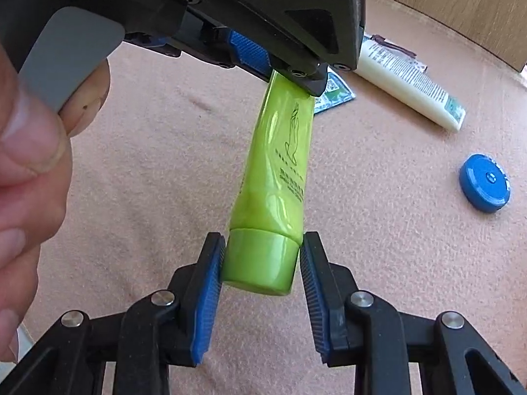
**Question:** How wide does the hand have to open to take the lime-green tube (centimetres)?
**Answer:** Approximately 2.4 centimetres

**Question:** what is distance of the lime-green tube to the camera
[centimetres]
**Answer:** Approximately 10.5 centimetres

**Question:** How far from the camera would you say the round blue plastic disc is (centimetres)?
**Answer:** Approximately 19.1 centimetres

